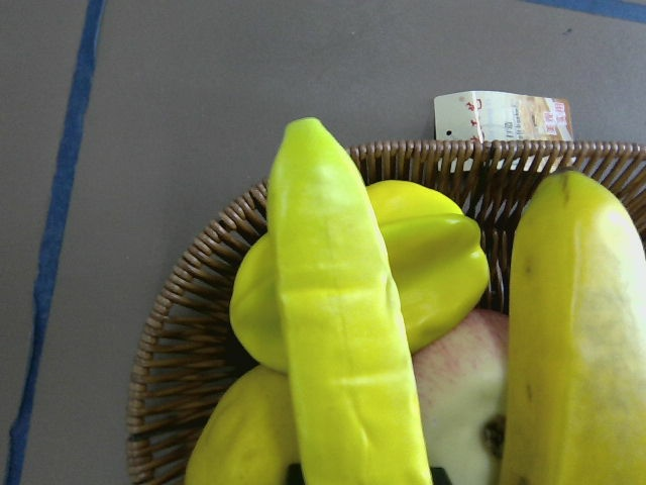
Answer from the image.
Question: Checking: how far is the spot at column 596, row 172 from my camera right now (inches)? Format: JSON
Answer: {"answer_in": 8.2}

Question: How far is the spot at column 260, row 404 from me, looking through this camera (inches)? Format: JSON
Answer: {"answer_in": 6.4}

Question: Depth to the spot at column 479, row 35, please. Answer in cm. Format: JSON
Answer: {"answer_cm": 24.6}

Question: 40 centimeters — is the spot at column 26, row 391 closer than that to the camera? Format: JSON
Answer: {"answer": true}

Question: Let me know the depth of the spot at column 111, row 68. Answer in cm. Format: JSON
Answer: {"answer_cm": 23.3}

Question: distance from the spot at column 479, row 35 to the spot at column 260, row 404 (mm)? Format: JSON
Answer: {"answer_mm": 212}

